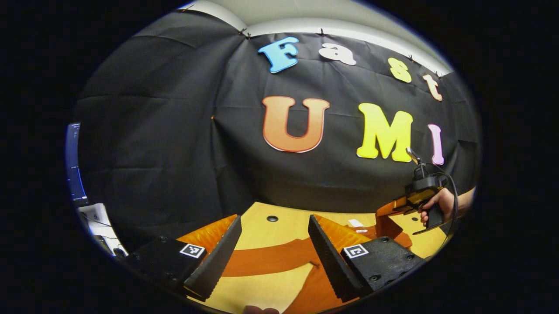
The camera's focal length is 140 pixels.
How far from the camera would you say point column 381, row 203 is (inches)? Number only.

22.5

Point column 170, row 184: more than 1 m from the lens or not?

no

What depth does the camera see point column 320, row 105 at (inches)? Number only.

23.6

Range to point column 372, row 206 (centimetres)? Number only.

59.2

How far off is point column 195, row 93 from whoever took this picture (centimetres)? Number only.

55.9

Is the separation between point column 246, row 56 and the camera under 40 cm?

no

